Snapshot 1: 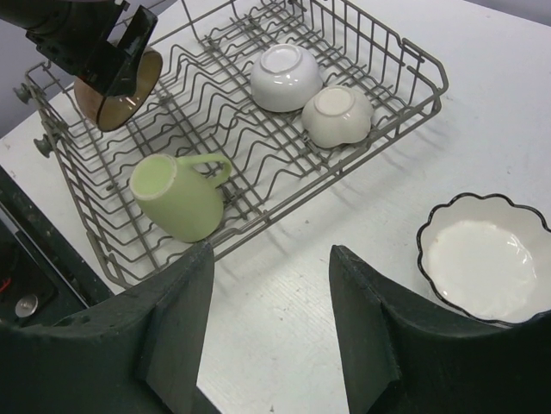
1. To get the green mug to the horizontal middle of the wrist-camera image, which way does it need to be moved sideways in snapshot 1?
right
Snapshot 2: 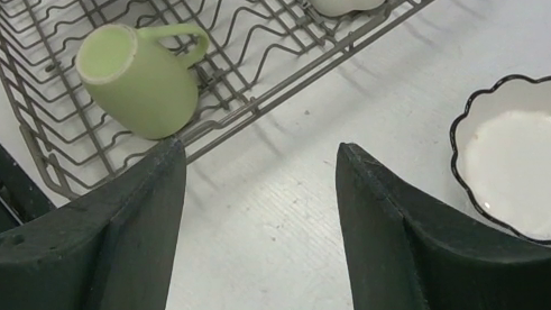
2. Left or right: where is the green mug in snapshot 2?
left
